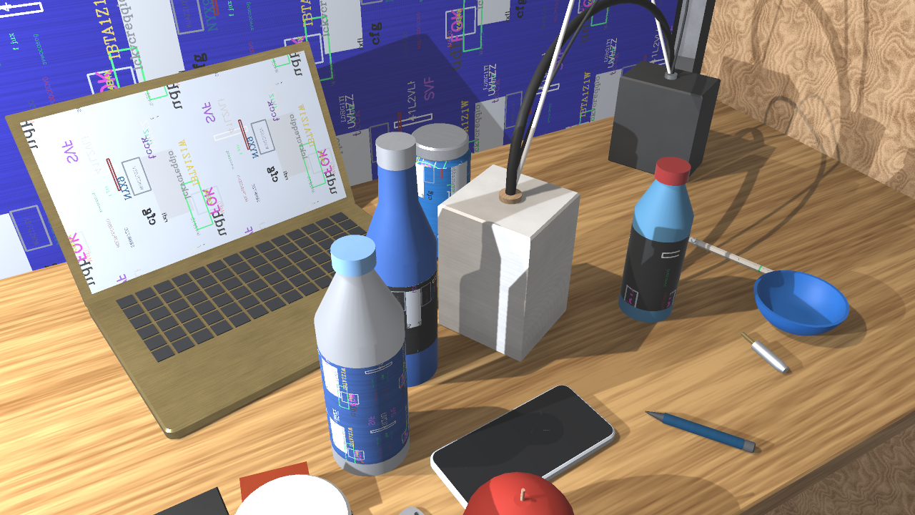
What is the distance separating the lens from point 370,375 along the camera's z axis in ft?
1.73

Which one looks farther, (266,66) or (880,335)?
(266,66)

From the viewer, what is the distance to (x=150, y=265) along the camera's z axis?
768mm

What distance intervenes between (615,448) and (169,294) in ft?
1.51

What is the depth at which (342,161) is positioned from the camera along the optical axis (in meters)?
0.88

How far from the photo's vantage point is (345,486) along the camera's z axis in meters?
0.58

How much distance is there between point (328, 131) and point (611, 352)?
41.1cm

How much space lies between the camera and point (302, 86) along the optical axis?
0.84m

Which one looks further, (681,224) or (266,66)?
(266,66)

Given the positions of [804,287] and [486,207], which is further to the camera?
[804,287]

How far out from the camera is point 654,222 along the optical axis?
2.226 feet

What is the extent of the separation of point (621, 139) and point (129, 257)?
614 mm

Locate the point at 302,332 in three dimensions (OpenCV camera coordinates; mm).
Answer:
(-147, 72, 709)

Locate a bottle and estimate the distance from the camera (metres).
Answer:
(407, 252), 0.586 metres

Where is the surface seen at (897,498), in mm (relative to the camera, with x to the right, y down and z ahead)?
(644, 352, 1090)

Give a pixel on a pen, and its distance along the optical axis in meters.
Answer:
(705, 431), 0.621 meters

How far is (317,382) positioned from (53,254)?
458 millimetres

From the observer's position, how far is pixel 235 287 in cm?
76.3

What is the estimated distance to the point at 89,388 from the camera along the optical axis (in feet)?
2.18
